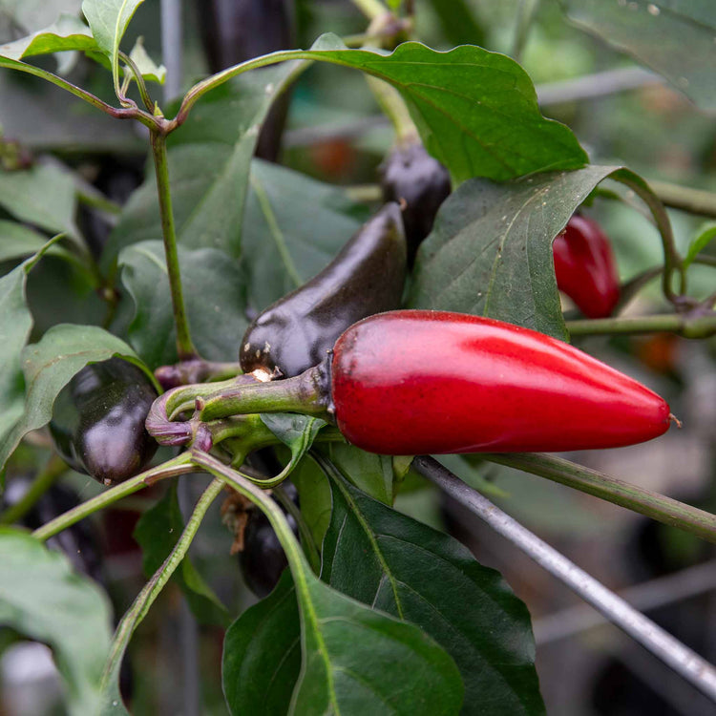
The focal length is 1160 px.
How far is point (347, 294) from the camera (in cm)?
22.9
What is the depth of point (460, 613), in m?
0.222
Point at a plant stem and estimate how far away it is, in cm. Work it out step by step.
Pixel: (172, 246)
Edges: (157, 132), (185, 359)
Size in pixels = √((185 − 157)² + (359 − 132)²) = 229 px
Actual size ≈ 4.6 cm
Depth = focal length × actual size ÷ size in pixels = 1160 × 4.6 ÷ 229 = 23.3 cm
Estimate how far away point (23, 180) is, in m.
0.316
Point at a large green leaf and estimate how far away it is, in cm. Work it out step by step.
Pixel: (466, 107)
Edges: (323, 35), (583, 164)
Size in pixels = √((583 − 323)² + (164 − 35)²) = 290 px
Actual size ≈ 6.1 cm
Depth = focal length × actual size ÷ size in pixels = 1160 × 6.1 ÷ 290 = 24.4 cm
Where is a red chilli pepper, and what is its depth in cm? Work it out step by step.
Pixel: (480, 390)
Edges: (331, 373), (669, 413)
Size in pixels = √((669 − 331)² + (413 − 373)²) = 340 px
Actual size ≈ 5.9 cm
Depth = focal length × actual size ÷ size in pixels = 1160 × 5.9 ÷ 340 = 20.1 cm
